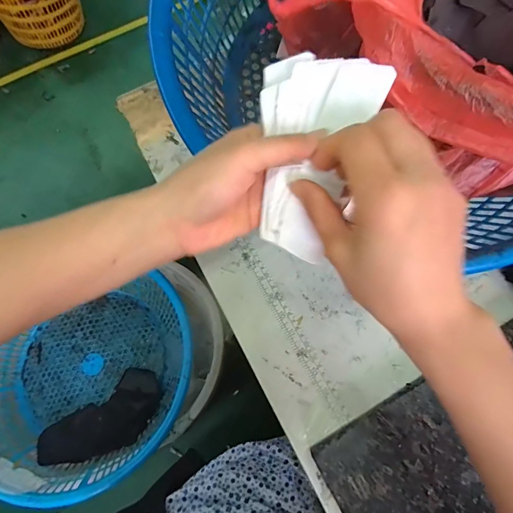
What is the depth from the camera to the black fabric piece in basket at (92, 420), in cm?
80.6
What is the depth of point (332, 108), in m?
0.238
